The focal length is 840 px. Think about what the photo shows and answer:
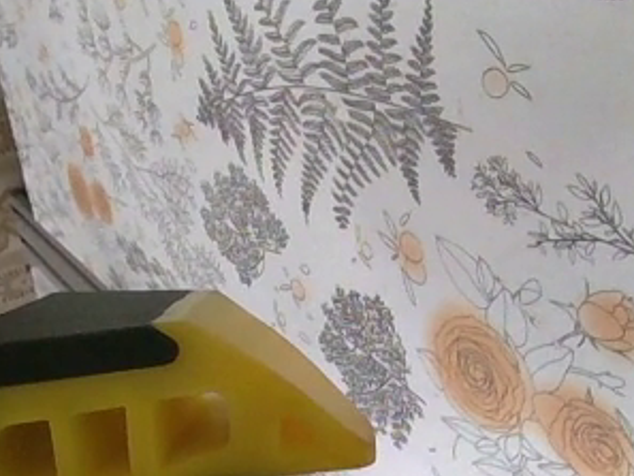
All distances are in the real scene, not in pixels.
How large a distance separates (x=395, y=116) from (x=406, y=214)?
3.1 cm

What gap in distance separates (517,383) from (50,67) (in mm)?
380

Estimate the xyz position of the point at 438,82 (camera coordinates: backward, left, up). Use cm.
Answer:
(-23.6, -3.2, 4.2)

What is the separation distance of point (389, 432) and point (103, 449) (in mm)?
217

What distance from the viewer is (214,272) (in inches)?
15.93

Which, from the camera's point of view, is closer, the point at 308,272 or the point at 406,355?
the point at 406,355

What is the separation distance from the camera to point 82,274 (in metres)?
0.612

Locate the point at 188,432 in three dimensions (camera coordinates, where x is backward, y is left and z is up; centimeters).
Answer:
(-11.6, 1.8, -2.8)

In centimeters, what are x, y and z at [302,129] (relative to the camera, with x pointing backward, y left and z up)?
(-29.9, 0.6, 3.8)

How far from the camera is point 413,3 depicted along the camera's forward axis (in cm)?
23.4

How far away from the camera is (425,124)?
24.5 cm

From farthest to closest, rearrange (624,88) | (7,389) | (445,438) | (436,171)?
(445,438)
(436,171)
(624,88)
(7,389)

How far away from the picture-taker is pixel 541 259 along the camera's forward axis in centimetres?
22.5

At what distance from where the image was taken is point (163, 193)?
0.428m

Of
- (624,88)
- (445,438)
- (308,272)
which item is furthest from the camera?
(308,272)

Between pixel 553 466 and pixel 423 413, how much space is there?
56 mm

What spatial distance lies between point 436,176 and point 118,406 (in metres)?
0.157

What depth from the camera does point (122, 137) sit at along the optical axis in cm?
45.0

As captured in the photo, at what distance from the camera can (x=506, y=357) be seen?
24.7cm

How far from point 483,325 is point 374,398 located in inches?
3.08

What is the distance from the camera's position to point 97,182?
512 mm

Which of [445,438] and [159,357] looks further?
[445,438]

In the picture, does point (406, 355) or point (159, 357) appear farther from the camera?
point (406, 355)
